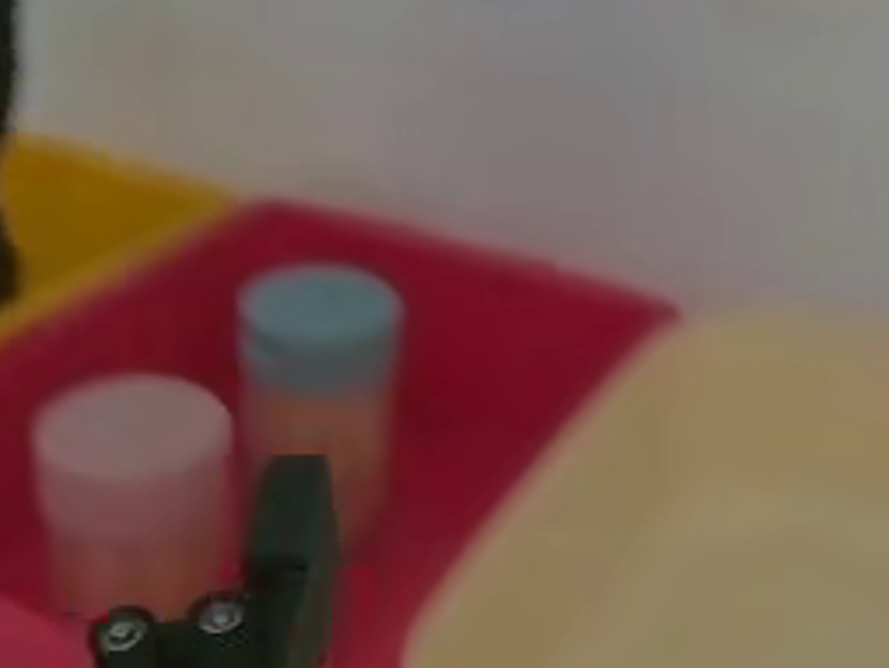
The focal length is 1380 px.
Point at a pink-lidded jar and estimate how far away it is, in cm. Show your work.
Location: (124, 526)
Edges: (38, 500), (224, 493)
Size in the image = √((224 - 38)² + (500 - 493)²) = 186 px
True size ≈ 5.1 cm
Distance = focal length × true size / size in the image = 1380 × 5.1 / 186 = 37.8 cm
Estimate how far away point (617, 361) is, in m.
0.48
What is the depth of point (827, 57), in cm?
48.2
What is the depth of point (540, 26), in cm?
52.8
